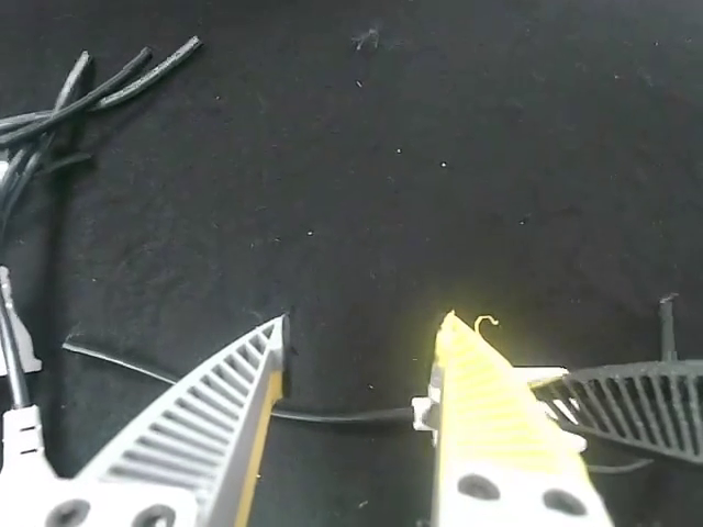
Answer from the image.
1. The point at <205, 161>: how much farther than the point at <391, 467>, in metres? Digits only.
0.057
2. Along the viewing direction, how far away is the black table at <494, 165>, in metres? Digits only.
0.249
3. Please tell me the depth of the point at <523, 340> as seen from the camera. I need it in metres. Digits only.
0.207
4. Is the gap between the camera and the point at <521, 48> smaller than 0.2 metres?
No.
5. camera to the point at <52, 379> distance pls
I need it in metres. Digits only.
0.187
6. Tell me the distance between the camera and the point at <505, 165>. I need it in metres. Digits only.
0.250
